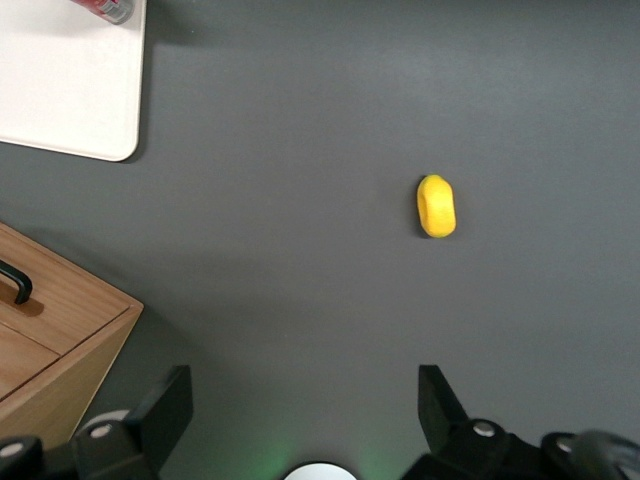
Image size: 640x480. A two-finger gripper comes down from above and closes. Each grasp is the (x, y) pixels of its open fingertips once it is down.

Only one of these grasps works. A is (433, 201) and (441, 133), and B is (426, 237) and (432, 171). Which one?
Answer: B

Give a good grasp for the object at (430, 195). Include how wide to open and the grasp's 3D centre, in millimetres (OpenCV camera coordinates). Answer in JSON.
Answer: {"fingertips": [[410, 208], [455, 201]], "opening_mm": 61, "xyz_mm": [147, -48, 523]}

